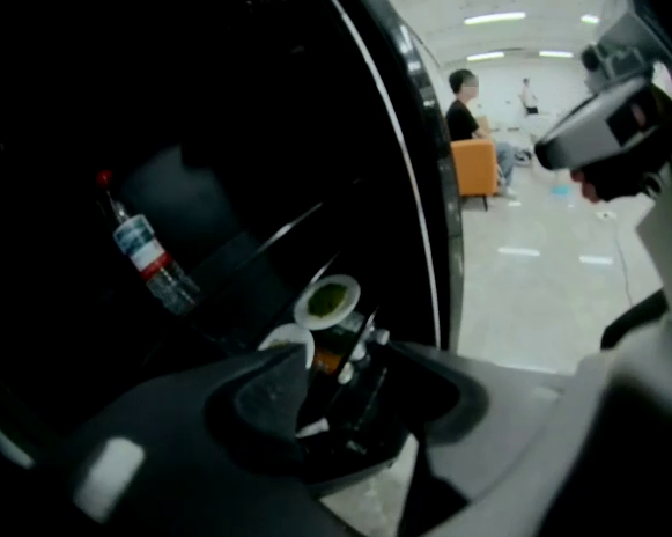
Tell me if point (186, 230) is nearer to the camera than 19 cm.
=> Nope.
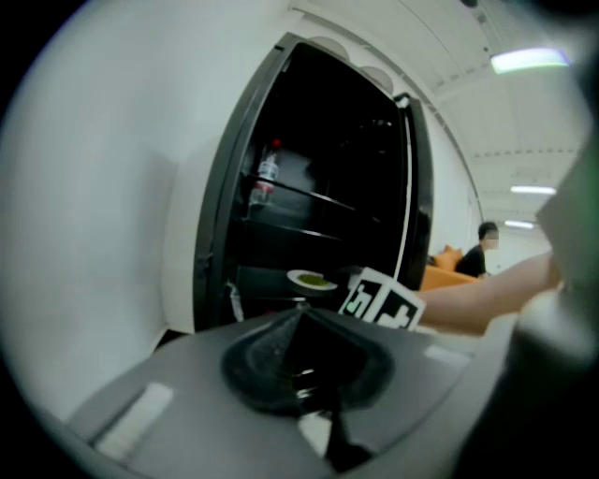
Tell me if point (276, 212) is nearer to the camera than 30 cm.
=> Nope.
